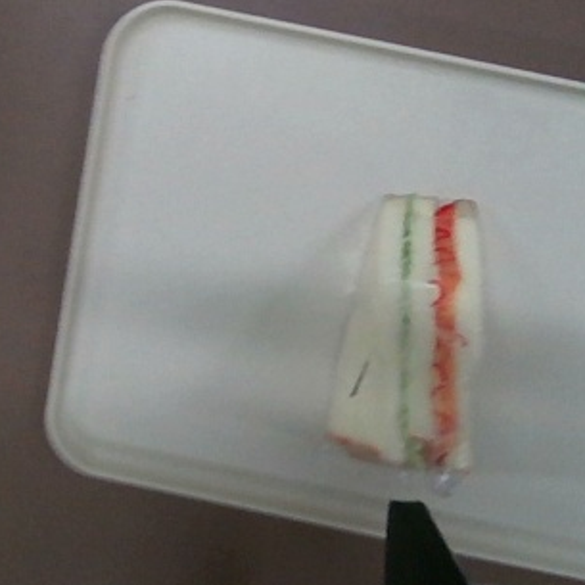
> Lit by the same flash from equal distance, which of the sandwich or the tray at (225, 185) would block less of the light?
the sandwich
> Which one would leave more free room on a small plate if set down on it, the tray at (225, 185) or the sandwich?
the sandwich
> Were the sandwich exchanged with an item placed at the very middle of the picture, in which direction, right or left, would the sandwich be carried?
left
